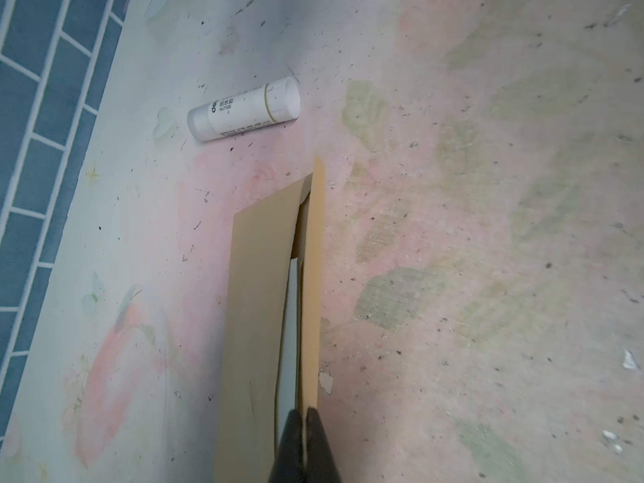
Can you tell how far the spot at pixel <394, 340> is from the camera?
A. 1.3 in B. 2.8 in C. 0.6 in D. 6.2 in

D

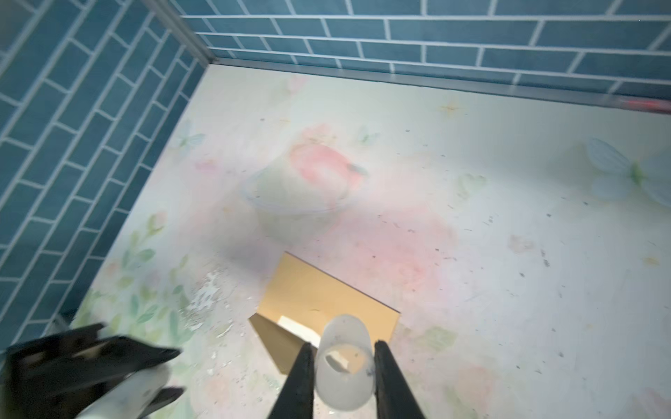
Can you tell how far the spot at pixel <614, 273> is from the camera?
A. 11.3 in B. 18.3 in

A

